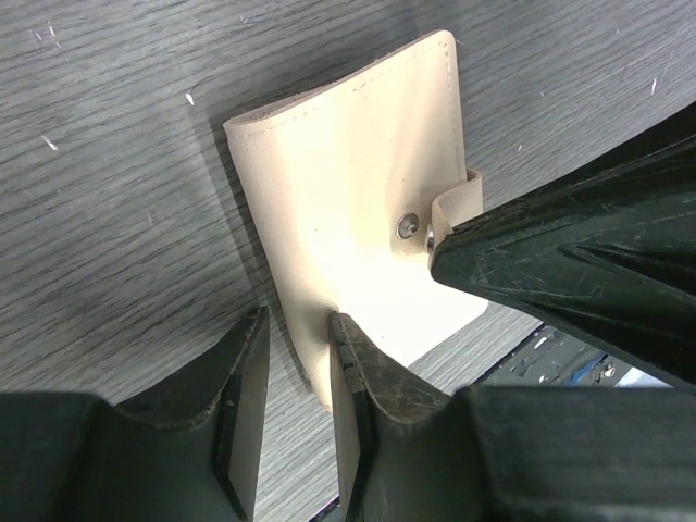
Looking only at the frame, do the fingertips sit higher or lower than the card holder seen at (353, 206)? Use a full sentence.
In the frame, the fingertips appear lower than the card holder seen at (353, 206).
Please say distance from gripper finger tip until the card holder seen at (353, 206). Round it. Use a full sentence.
The card holder seen at (353, 206) sits 4 centimeters from the gripper's fingertips.
